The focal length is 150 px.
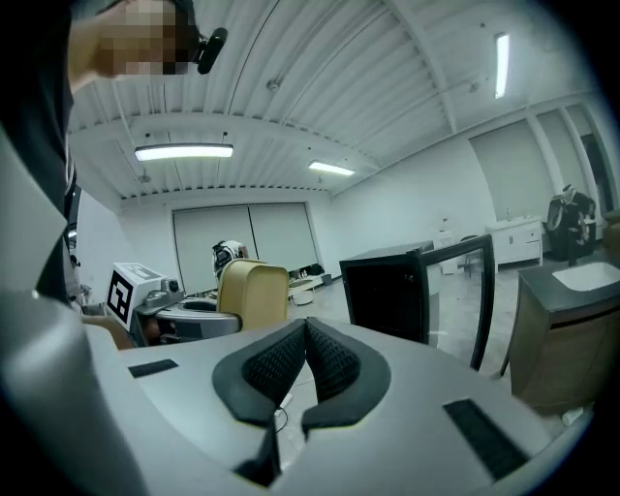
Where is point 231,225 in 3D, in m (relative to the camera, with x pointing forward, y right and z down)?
(3.290, -1.895, -0.494)

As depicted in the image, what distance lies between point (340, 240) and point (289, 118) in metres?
3.85

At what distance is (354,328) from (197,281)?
145.98 inches

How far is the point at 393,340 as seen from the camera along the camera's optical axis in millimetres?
68

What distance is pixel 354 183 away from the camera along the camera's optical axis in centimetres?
410.8

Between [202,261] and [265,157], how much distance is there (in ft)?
8.45

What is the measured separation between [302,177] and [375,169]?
1938mm

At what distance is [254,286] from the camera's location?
187mm

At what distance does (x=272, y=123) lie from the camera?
1.67m

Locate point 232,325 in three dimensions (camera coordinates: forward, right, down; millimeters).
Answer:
(152, -93, 96)

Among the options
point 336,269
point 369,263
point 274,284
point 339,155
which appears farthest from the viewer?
point 336,269

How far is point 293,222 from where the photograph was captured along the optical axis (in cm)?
426.4

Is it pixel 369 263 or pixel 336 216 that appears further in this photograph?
pixel 336 216

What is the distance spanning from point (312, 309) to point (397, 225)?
2.90m

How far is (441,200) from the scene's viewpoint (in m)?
2.46

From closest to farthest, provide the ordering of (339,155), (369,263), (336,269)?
(369,263), (339,155), (336,269)

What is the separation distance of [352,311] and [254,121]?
7.679 feet

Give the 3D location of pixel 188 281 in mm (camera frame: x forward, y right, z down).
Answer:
(2608, -2624, 779)

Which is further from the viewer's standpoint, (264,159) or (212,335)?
(264,159)

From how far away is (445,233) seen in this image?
2.40m

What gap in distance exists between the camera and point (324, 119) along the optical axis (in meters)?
1.81

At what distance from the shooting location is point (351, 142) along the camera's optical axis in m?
2.50

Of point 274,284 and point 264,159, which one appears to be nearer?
point 274,284
